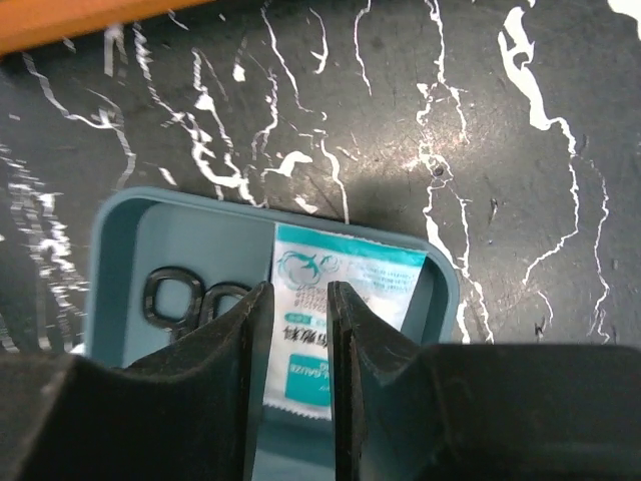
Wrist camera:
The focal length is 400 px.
What's the distance to the point at [297, 225] from the camera position?
Answer: It's about 158 mm away.
distance from camera to the point at [554, 157]?
Answer: About 170 mm from the camera.
Where along the depth axis is the point at [528, 334], counting from the camera?
Answer: Maybe 181 mm.
Find the depth of the point at [477, 202].
Answer: Close to 176 mm.
